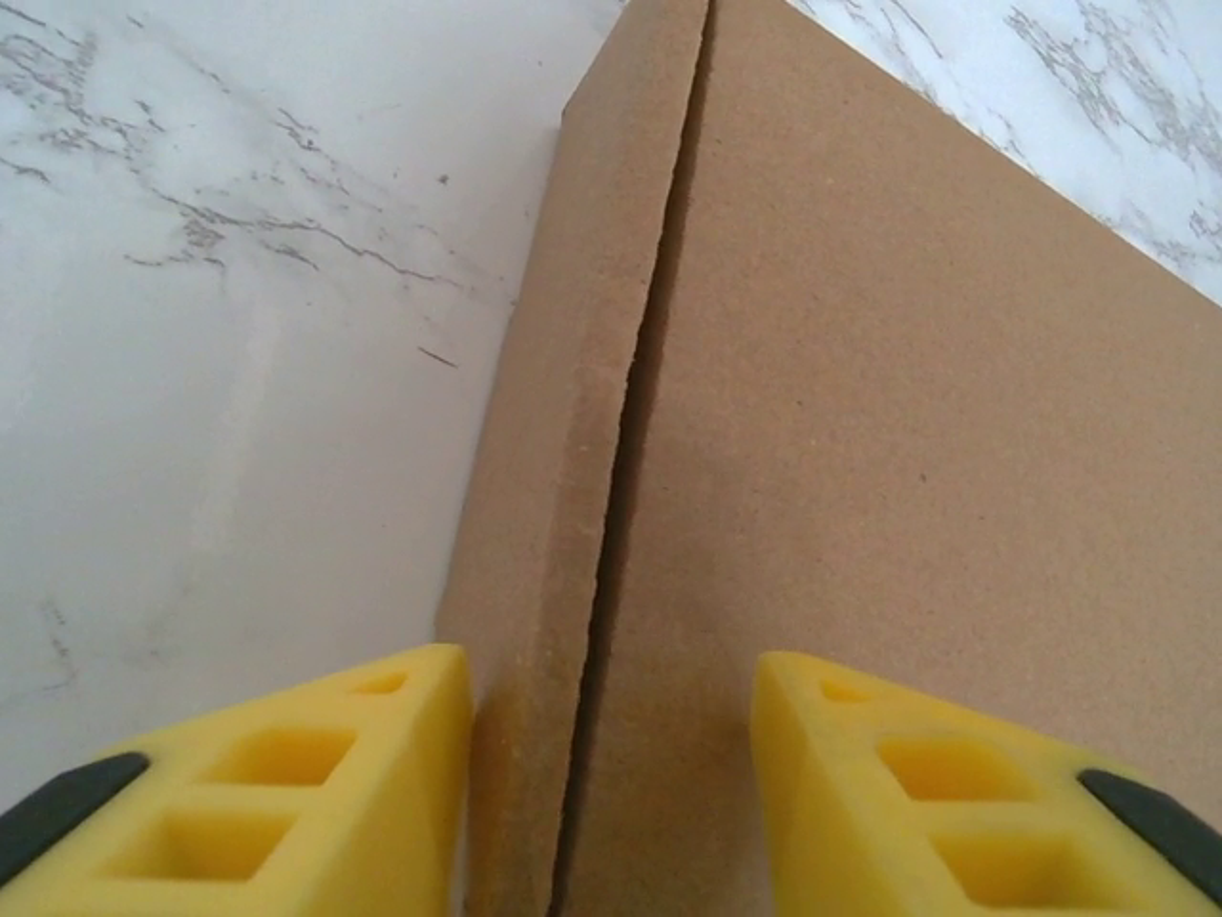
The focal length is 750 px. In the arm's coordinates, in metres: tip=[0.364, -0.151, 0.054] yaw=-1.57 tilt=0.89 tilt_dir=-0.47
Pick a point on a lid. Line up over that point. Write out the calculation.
Lid: pixel (917, 421)
Going straight down, the gripper lands at: (616, 688)
Error right in the picture ≈ 0.051 m
Error up in the picture ≈ 0.042 m
Picture right, in the arm's axes = (cos(yaw), sin(yaw)) = (cos(-1.57), sin(-1.57)) = (0.001, -1.000)
Picture up, in the arm's axes = (-sin(yaw), cos(yaw)) = (1.000, 0.001)
Move = error right · picture right + error up · picture up = 0.051 · (0.001, -1.000) + 0.042 · (1.000, 0.001) = (0.042, -0.051) m
Target = tip + move = (0.364, -0.151) + (0.042, -0.051) = (0.406, -0.202) m
Distance to move = √(0.042² + (-0.051)²) = 0.066 m
Lined up before the move (within 0.02 m)? 0.066 ≥ 0.02, so no
